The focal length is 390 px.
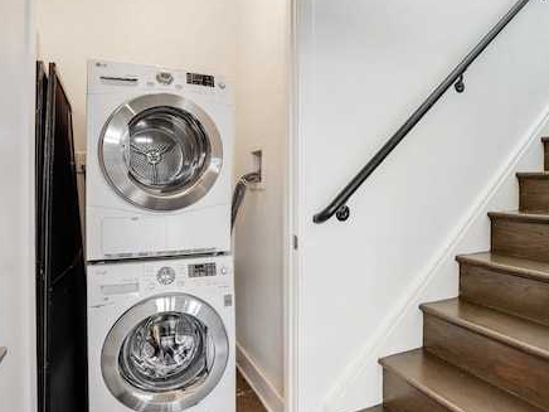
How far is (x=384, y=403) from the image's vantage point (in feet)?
5.67

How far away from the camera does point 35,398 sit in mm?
1438

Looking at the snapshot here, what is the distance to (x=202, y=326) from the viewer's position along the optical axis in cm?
193

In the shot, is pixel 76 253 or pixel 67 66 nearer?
pixel 76 253

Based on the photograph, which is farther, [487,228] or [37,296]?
[487,228]

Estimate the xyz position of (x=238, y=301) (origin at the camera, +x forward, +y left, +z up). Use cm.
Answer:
(296, 25, -70)

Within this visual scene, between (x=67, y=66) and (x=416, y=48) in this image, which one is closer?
(x=416, y=48)

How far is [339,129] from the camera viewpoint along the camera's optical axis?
5.50 feet

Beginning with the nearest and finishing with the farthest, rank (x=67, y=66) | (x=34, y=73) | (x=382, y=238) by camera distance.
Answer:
(x=34, y=73), (x=382, y=238), (x=67, y=66)

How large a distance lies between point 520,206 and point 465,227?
439 mm

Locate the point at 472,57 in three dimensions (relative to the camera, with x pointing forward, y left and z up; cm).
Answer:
(179, -98, 74)

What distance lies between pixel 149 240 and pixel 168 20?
182cm

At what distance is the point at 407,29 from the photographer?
1.76 m

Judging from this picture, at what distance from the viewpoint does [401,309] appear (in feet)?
5.86

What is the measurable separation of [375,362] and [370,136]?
1.02 metres

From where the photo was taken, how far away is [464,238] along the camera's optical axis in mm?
1887

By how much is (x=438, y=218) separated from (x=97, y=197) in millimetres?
1586

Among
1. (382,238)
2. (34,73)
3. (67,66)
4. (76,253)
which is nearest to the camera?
(34,73)

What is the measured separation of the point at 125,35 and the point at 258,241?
1.71 m

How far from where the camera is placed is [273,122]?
2201mm

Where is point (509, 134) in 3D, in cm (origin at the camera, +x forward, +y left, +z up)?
(202, -132, 40)

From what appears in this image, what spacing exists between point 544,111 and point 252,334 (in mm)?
2270

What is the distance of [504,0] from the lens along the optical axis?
195 cm
